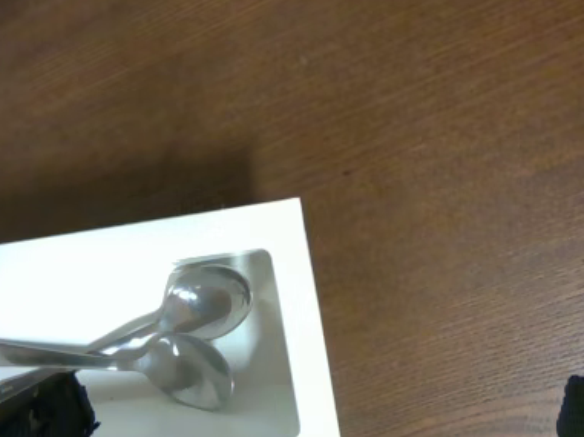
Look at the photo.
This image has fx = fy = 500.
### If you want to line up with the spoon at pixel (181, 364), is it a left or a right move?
Left, I think.

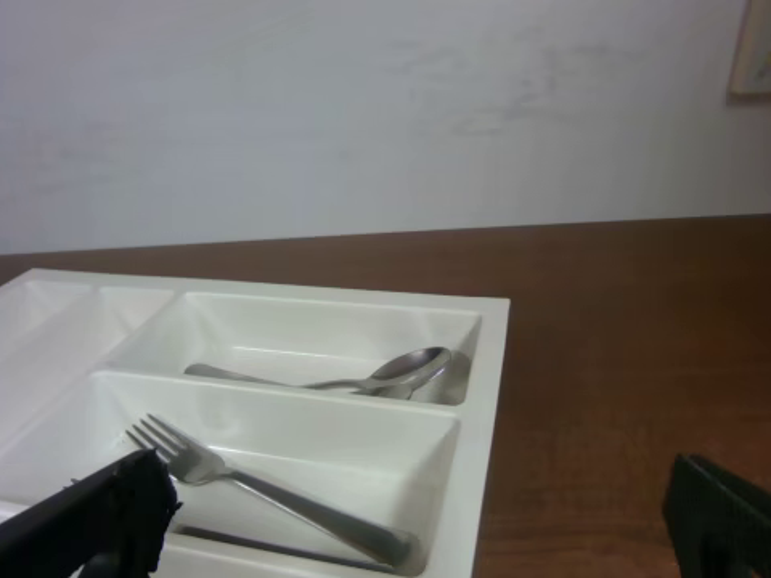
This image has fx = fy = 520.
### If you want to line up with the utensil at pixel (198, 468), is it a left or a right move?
Left, I think.

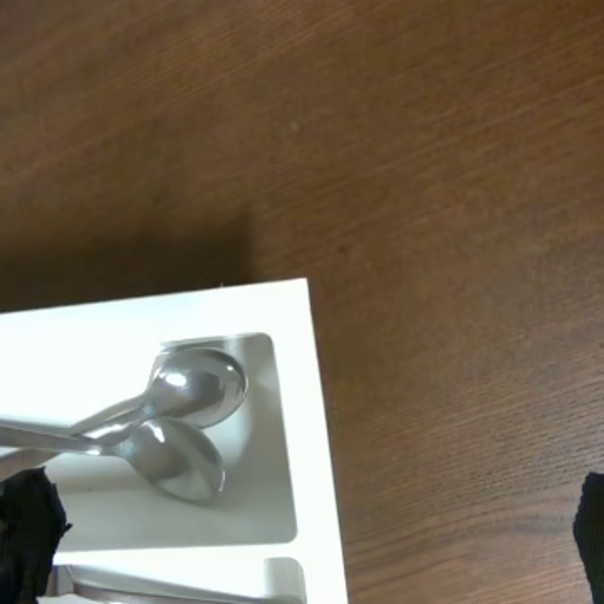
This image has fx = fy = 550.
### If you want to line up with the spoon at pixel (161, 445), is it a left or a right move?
Left, I think.

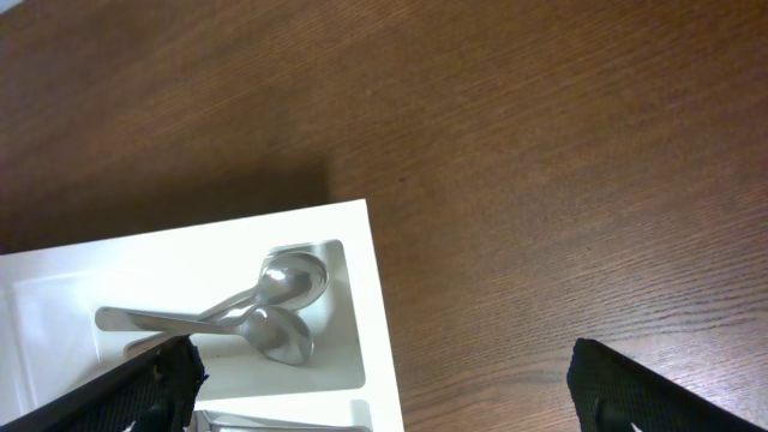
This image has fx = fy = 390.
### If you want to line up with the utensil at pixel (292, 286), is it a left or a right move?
Left, I think.

